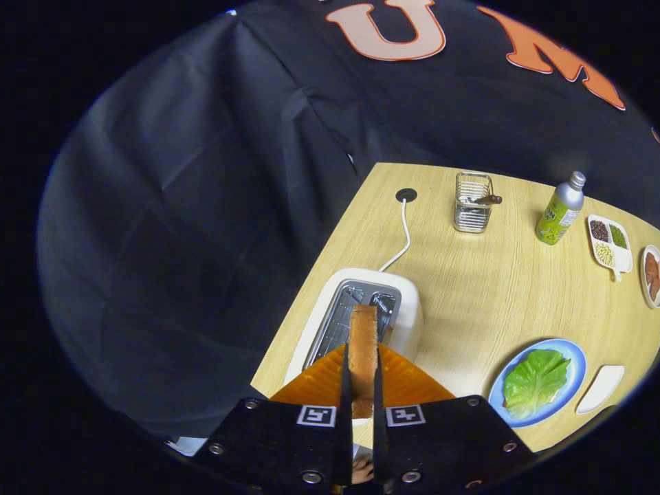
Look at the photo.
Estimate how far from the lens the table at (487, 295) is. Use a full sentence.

Judging by eye, the table at (487, 295) is 13.1 inches from the camera.

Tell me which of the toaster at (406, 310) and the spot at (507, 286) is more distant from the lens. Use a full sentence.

Of the toaster at (406, 310) and the spot at (507, 286), the camera is farther from the spot at (507, 286).

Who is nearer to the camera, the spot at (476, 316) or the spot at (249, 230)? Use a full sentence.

Between the spot at (249, 230) and the spot at (476, 316), the nearer to the camera turns out to be the spot at (476, 316).

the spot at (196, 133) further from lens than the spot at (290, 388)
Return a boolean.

true

